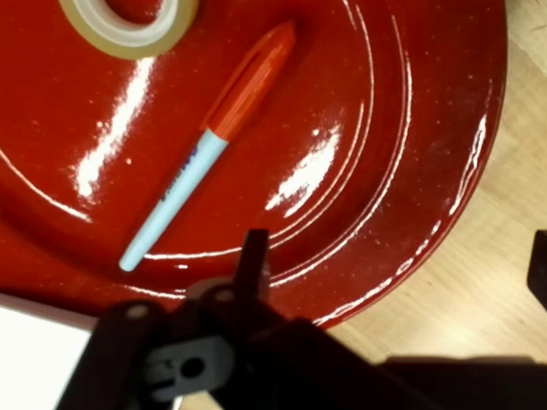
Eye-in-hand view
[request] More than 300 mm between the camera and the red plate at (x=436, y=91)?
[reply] No
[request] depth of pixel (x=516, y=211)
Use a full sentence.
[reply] Along the camera's viewing axis, pixel (x=516, y=211) is 221 mm out.
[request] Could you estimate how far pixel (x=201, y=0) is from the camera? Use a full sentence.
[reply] Relative to the camera, pixel (x=201, y=0) sits at a depth of 174 mm.
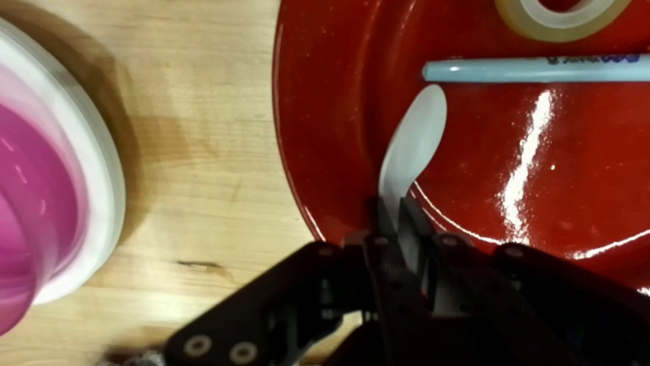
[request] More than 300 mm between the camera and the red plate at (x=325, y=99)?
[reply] No
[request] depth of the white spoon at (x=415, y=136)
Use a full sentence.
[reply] Along the camera's viewing axis, the white spoon at (x=415, y=136) is 164 mm out.
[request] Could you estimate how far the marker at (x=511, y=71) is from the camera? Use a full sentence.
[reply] Relative to the camera, the marker at (x=511, y=71) sits at a depth of 152 mm.
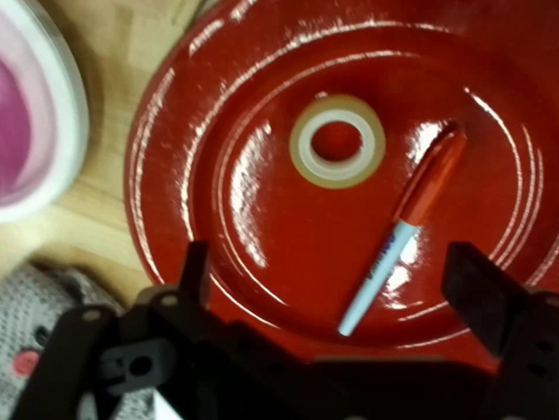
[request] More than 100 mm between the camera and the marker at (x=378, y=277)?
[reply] Yes
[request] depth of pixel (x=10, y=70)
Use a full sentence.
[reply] Along the camera's viewing axis, pixel (x=10, y=70) is 211 mm out.
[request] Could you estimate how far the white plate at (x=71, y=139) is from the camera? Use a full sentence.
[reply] Relative to the camera, the white plate at (x=71, y=139) sits at a depth of 217 mm.
